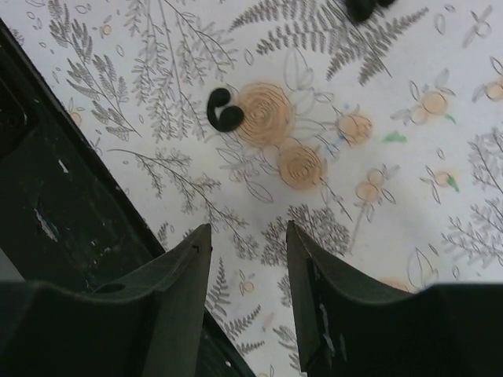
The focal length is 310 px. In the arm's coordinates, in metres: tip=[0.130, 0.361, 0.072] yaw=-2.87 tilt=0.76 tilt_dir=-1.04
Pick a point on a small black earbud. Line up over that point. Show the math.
Small black earbud: pixel (233, 115)
Where the gripper would land: (270, 209)
Offset right in the picture ~ -0.022 m
Offset up in the picture ~ 0.060 m
Picture right, in the arm's axes = (cos(yaw), sin(yaw)) = (cos(-2.87), sin(-2.87)) = (-0.963, -0.268)
Picture up, in the arm's axes = (-sin(yaw), cos(yaw)) = (0.268, -0.963)
Move = offset right * picture right + offset up * picture up = -0.022 * (-0.963, -0.268) + 0.060 * (0.268, -0.963) = (0.037, -0.052) m
Target = tip + move = (0.130, 0.361) + (0.037, -0.052) = (0.167, 0.309) m
Length of the move = sqrt(0.037**2 + (-0.052)**2) = 0.064 m
Already lined up (within 0.02 m)? 0.064 >= 0.02, so no
